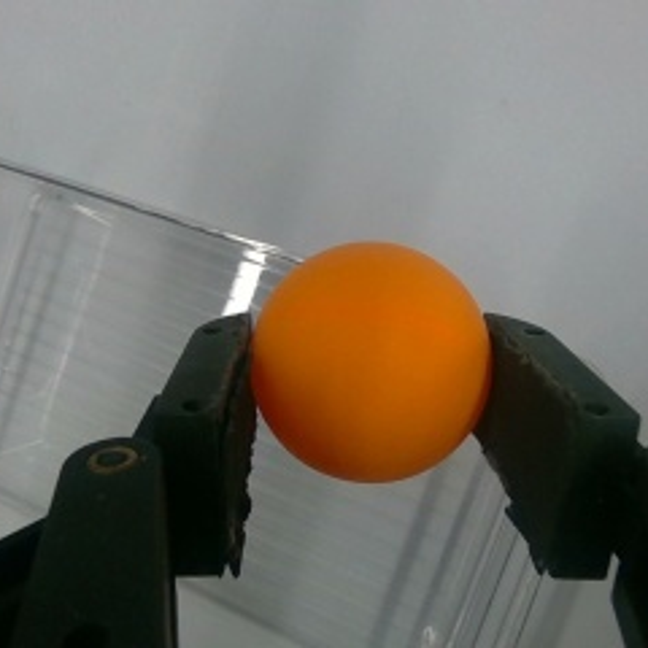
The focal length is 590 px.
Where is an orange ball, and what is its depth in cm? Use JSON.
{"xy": [368, 336], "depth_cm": 7.6}
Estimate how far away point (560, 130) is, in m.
0.234
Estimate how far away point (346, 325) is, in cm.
7.7
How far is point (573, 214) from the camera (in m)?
0.233
